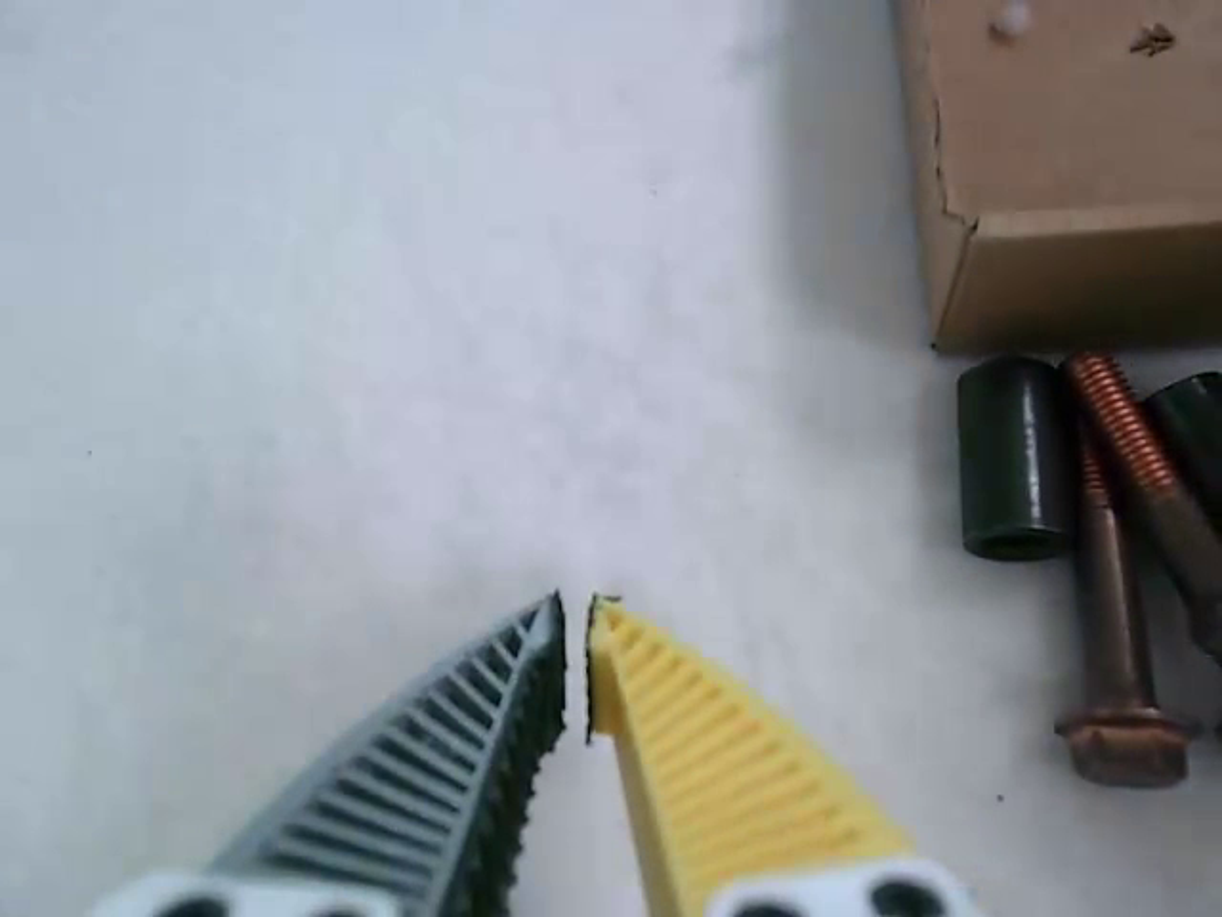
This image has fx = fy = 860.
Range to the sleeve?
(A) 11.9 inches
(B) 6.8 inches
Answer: B
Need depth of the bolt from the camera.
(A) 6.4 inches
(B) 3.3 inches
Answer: A
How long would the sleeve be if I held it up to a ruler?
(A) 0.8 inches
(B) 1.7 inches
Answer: B
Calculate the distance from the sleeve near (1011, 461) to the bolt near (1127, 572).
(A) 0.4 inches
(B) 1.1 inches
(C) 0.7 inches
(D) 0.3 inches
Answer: B
